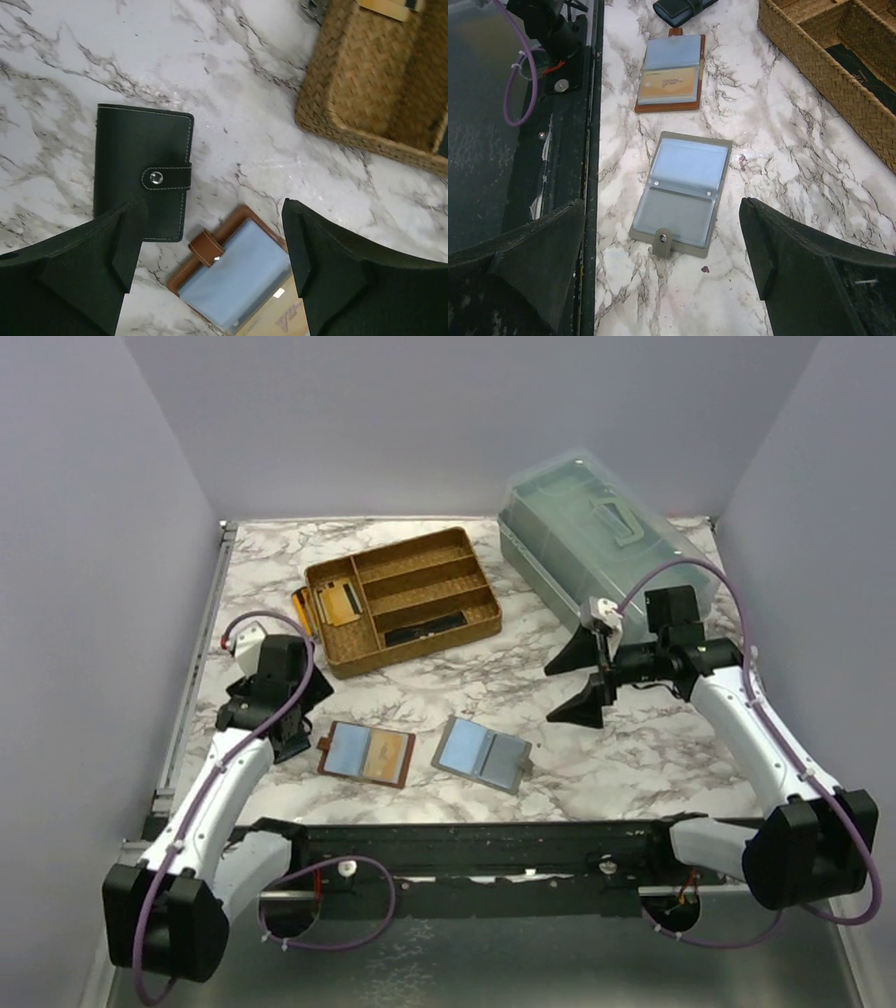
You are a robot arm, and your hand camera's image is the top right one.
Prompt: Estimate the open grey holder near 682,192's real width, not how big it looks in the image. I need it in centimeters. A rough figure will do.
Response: roughly 10 cm

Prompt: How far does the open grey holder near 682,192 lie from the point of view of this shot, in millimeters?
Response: 357 mm from the camera.

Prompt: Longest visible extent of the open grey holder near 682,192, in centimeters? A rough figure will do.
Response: About 17 cm.

